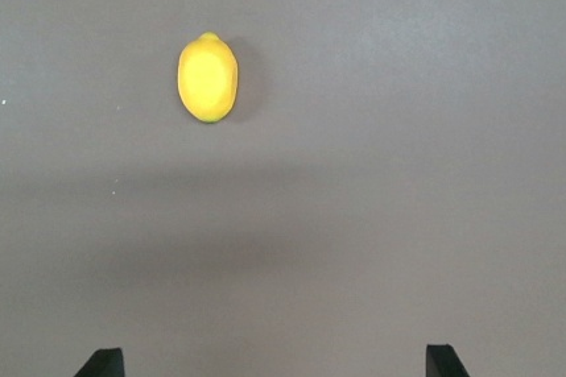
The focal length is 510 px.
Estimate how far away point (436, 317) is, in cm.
60.4
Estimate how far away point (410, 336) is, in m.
0.610
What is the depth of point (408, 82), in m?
0.562
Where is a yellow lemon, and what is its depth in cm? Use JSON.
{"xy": [207, 67], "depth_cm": 51.4}
